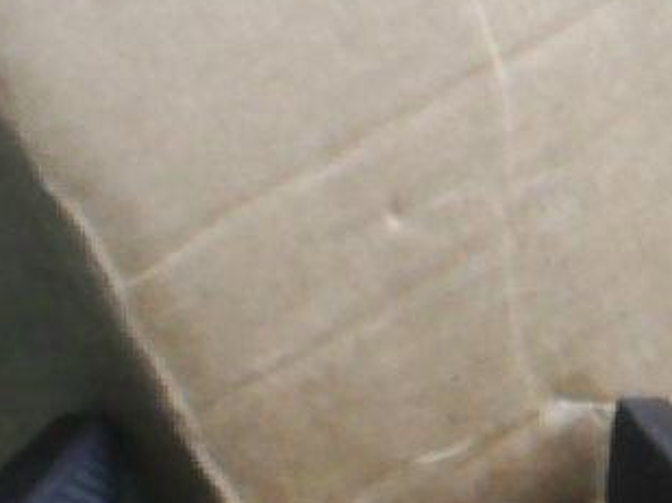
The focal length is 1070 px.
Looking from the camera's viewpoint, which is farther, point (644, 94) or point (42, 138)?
point (644, 94)

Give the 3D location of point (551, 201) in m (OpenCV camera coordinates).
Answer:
(0.026, -0.006, 0.131)

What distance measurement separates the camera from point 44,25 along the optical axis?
0.335 ft

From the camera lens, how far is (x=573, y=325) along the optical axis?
0.430 ft

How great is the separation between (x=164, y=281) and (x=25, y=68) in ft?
0.08

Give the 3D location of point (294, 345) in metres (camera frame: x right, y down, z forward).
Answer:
(-0.004, 0.010, 0.113)

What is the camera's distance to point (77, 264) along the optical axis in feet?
0.34

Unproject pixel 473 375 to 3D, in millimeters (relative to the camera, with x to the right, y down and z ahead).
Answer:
(16, 14, 123)

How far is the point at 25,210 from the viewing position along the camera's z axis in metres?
0.11

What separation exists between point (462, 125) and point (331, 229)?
22 millimetres

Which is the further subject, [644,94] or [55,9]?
[644,94]

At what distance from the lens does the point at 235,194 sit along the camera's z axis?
0.11 meters

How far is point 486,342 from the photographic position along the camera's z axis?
0.12 metres

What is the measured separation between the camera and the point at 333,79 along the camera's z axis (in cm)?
11.7

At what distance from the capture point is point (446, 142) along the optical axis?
0.12m

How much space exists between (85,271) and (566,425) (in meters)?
0.06

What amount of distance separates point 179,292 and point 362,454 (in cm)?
2.7

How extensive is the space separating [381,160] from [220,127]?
0.76 inches

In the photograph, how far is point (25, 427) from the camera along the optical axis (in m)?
0.14

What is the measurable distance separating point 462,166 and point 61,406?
0.05 m
